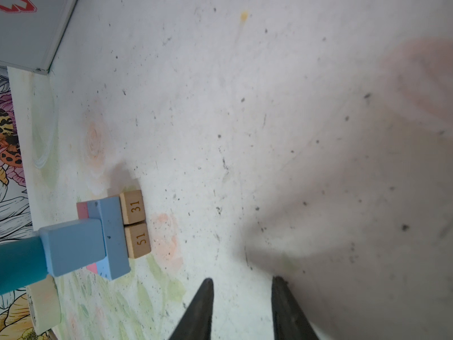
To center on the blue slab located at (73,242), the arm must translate left.
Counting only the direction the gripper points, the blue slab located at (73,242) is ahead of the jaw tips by 4.0 cm.
